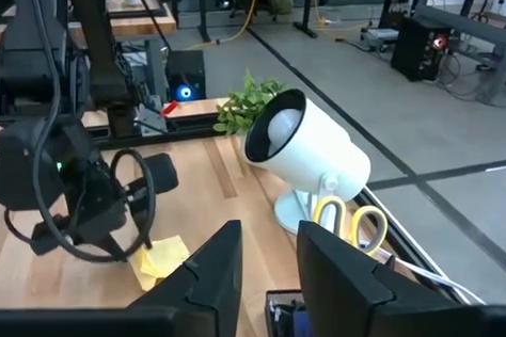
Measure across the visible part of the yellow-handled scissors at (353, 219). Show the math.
Actual size: about 7.7 cm
Edges: (320, 200), (384, 238)
Apparent size = sqrt((384 - 320)^2 + (238 - 200)^2) = 74 px
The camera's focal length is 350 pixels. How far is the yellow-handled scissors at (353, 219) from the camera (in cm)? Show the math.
Distance from the camera = focal length * actual size / apparent size = 350 * 7.7 / 74 = 36.4 cm
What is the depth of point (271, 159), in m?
0.42
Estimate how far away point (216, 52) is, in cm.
386.0
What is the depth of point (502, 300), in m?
1.40
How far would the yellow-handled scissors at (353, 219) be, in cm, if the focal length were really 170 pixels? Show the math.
Distance from the camera = focal length * actual size / apparent size = 170 * 7.7 / 74 = 17.7 cm
